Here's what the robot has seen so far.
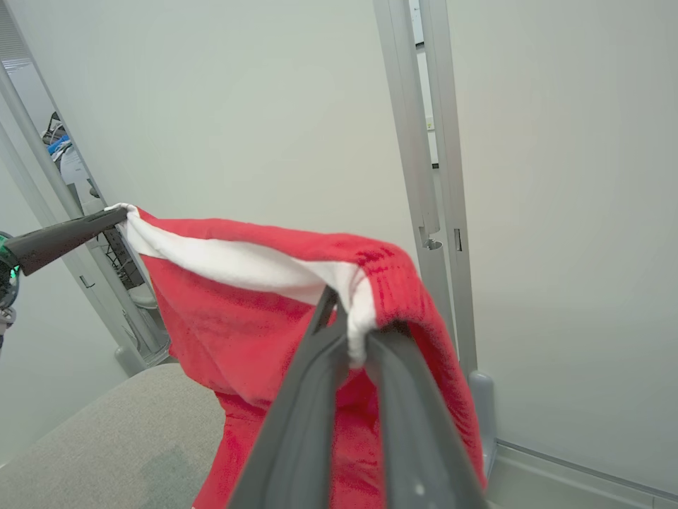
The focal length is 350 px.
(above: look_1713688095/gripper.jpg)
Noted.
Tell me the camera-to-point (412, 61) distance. about 41.7 centimetres
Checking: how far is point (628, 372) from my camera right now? about 44.6 centimetres
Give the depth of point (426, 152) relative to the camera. about 46.5 centimetres
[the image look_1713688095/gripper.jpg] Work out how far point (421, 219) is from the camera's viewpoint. about 51.7 centimetres
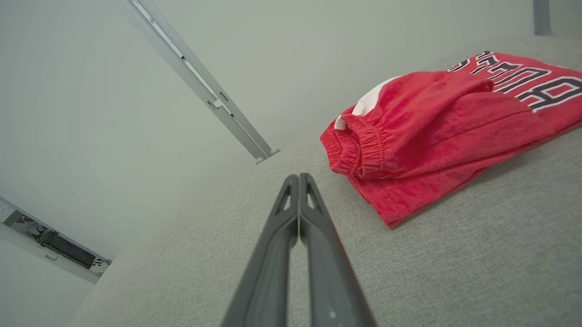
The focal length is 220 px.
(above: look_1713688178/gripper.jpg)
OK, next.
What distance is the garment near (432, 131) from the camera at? about 18.7 centimetres
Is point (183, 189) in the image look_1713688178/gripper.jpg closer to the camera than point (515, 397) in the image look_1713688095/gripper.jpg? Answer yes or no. no
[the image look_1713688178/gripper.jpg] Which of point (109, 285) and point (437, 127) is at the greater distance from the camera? point (109, 285)
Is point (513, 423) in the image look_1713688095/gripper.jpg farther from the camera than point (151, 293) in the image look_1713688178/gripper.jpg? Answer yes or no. yes
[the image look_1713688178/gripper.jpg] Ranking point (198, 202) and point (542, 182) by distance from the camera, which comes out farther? point (198, 202)
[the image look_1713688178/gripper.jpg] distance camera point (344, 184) about 27.4 centimetres
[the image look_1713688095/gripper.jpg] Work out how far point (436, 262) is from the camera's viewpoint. about 53.7 centimetres
